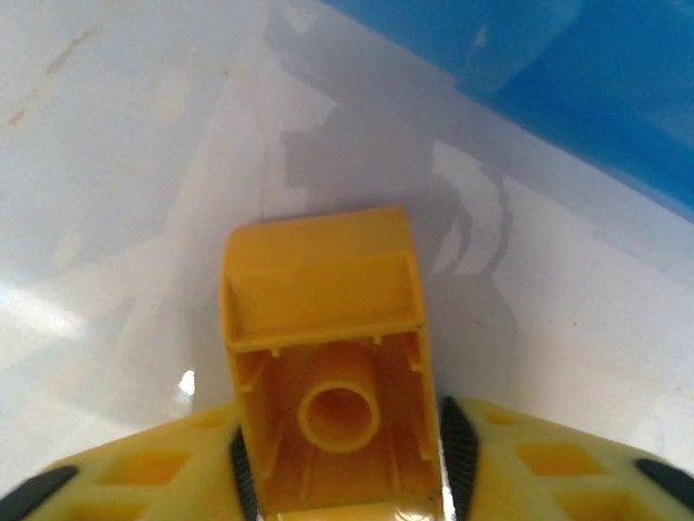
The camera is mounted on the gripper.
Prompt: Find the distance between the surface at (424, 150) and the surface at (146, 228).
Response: 57 mm

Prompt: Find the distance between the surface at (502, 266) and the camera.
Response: 85 mm

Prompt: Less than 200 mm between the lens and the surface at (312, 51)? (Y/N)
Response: Y

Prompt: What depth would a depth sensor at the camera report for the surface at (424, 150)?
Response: 80 mm

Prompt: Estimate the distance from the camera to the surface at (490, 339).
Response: 88 mm

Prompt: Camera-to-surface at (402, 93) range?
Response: 78 mm

